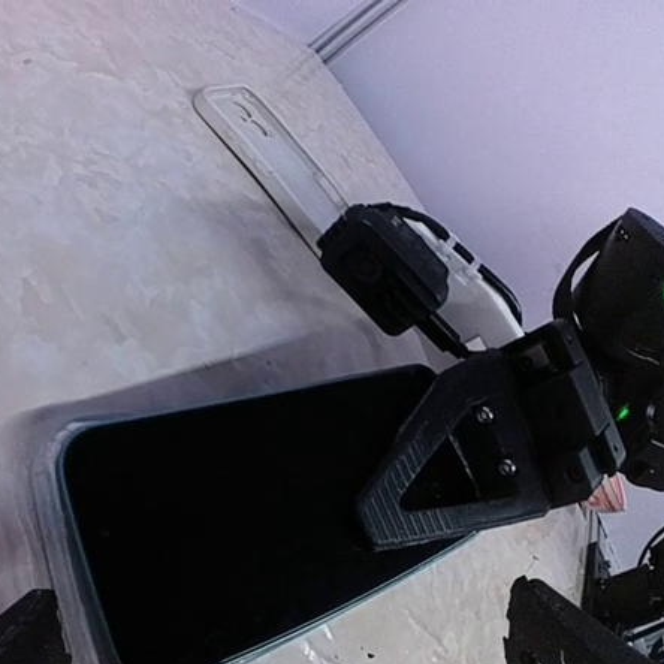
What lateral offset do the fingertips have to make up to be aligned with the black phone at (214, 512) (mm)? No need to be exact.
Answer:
left by 18
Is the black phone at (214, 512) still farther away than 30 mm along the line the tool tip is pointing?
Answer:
yes
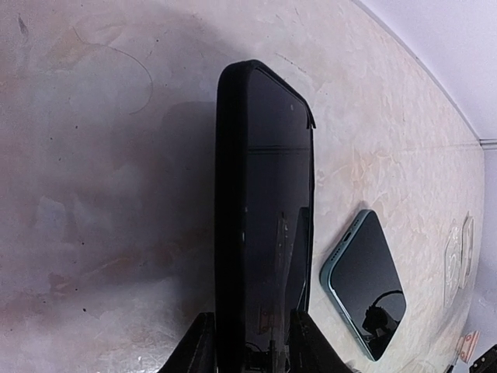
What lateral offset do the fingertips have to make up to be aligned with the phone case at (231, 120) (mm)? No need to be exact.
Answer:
left by 6
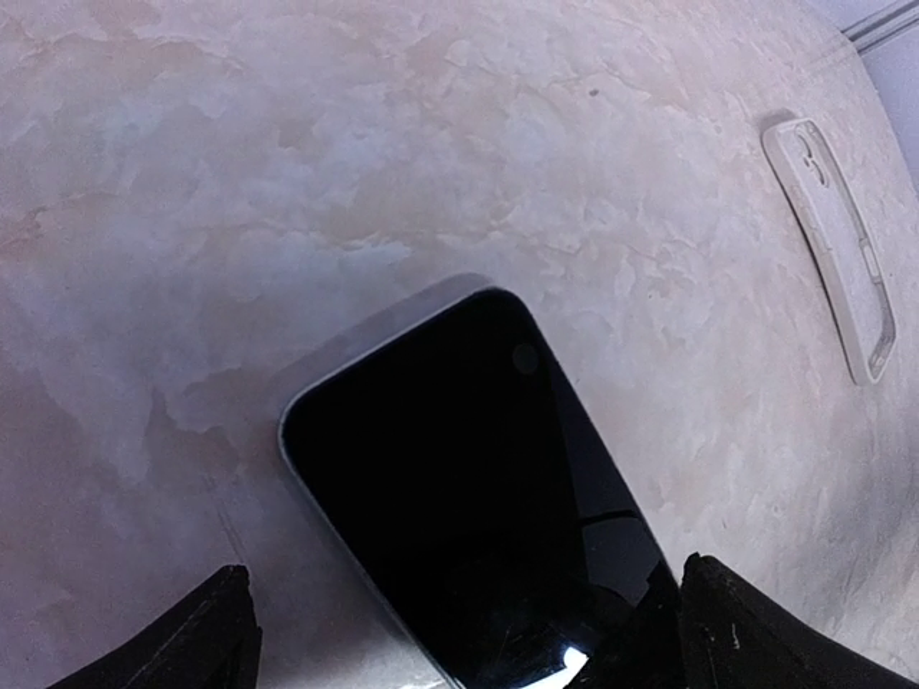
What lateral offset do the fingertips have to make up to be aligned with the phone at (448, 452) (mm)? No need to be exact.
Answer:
left by 4
